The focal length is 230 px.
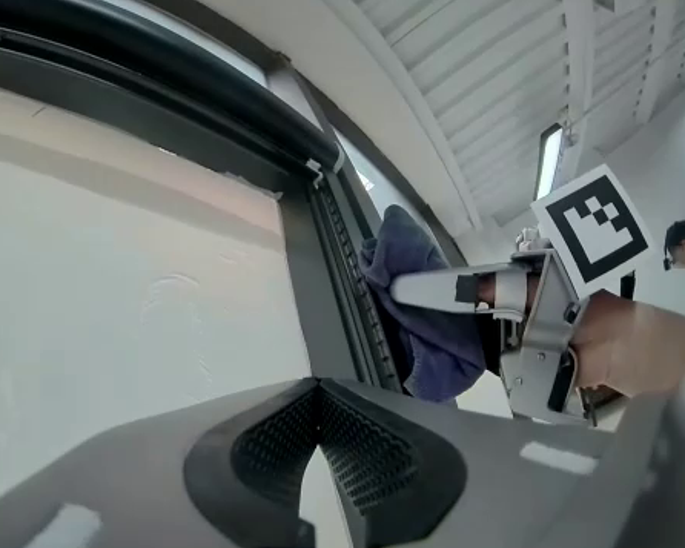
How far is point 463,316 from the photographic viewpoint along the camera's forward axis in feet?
0.563

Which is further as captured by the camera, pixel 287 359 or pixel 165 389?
pixel 287 359

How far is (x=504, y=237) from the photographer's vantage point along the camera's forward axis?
2.778 m

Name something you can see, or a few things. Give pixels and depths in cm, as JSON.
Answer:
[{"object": "cloth", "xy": [421, 313], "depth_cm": 18.3}]

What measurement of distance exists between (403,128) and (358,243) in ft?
4.425

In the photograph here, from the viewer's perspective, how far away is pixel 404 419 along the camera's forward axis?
0.238ft

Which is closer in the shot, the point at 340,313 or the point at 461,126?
the point at 340,313

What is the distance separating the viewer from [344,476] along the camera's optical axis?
0.085m

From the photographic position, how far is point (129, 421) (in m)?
0.088

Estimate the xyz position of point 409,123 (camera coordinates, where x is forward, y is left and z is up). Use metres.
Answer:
(1.227, -0.415, 0.886)

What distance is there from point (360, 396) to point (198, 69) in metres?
0.274

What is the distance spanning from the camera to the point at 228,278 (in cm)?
19.7

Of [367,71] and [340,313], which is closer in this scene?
[340,313]

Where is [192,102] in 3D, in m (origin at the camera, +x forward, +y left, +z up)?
(0.151, 0.129, 0.155)

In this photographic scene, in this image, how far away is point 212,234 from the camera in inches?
8.02

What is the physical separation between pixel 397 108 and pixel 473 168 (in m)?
1.300

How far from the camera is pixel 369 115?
3.663ft

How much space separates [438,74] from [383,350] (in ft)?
5.711
